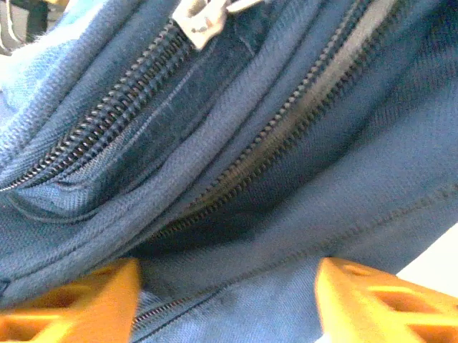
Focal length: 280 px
Operator: When the zipper at (152,71) is pulled away from the zip at (351,49), which side of the zipper at (152,71) goes first, right or left?
Robot: Left
Operator: Before grasping, the arm should get the zipper at (152,71) into the image centre. Should the camera yaw right or left?
Robot: Left
